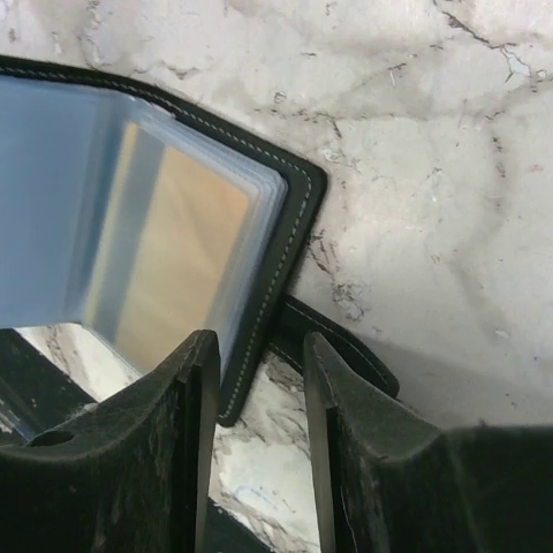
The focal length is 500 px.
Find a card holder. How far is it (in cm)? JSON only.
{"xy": [42, 156], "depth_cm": 15.9}
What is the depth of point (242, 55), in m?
0.15
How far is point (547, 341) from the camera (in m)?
0.12
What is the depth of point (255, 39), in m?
0.14
